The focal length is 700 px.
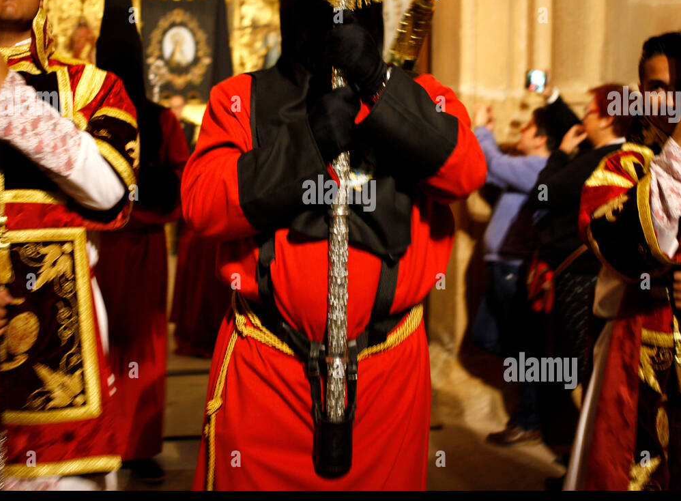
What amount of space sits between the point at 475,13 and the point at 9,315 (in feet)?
11.2

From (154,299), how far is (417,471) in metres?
2.23

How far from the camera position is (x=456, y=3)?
4485 mm

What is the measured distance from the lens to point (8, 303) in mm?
2038

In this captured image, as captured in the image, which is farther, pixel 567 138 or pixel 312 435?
pixel 567 138

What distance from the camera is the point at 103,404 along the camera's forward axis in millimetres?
2217

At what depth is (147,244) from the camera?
12.6 feet

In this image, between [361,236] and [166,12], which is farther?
[166,12]

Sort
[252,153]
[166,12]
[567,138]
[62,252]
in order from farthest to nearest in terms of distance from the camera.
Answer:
[166,12]
[567,138]
[62,252]
[252,153]

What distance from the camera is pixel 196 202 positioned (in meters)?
1.77

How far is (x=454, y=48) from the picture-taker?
448 centimetres

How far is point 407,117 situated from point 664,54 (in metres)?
1.06

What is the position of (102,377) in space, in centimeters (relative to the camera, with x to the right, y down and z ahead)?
(-76, 40, 223)

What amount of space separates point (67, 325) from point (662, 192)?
1830 mm

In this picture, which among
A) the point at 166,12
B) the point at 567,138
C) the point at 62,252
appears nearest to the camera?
the point at 62,252

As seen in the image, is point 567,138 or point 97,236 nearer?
point 97,236

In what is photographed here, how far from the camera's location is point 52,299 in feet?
7.12

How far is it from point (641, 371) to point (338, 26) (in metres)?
1.42

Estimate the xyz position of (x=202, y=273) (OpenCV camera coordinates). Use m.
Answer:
(-0.94, 0.15, 4.75)

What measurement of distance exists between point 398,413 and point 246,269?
0.58 meters

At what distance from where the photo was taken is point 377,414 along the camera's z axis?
1.92m

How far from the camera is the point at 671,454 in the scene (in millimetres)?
2143

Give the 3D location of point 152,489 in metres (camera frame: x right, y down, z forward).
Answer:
(-0.95, 1.21, 3.58)
